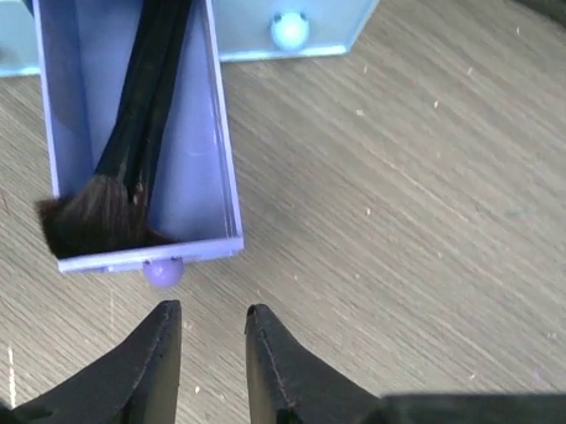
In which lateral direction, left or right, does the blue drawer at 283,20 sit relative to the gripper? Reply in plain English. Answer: Relative to my fingers, the blue drawer at 283,20 is on my right.
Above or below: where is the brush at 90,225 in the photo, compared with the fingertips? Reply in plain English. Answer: The brush at 90,225 appears above the fingertips in the photo.
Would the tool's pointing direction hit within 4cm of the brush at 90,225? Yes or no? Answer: no
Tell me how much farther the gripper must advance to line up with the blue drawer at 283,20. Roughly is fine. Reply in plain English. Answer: To be level with the blue drawer at 283,20, the gripper must still advance 16cm.
